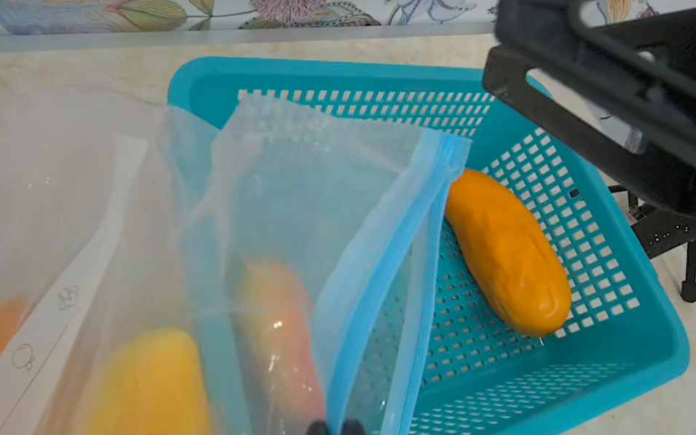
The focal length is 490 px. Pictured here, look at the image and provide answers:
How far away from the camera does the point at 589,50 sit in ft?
0.28

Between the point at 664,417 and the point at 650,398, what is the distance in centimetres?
1.8

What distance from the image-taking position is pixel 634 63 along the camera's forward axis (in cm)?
8.3

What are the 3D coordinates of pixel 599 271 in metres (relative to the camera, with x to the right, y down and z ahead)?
(0.212, 0.041, 0.429)

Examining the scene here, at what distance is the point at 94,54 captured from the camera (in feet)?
1.31

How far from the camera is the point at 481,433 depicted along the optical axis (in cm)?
29.1

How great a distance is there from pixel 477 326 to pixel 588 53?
371 millimetres

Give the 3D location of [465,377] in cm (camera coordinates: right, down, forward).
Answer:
(9.3, 11.8, 40.7)

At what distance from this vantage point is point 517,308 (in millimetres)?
402

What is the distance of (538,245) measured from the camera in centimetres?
41.6

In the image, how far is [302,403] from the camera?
0.288 feet

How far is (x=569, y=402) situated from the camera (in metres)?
0.31

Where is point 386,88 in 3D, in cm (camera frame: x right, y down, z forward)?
(3.0, -9.7, 38.8)

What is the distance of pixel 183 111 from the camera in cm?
29.8
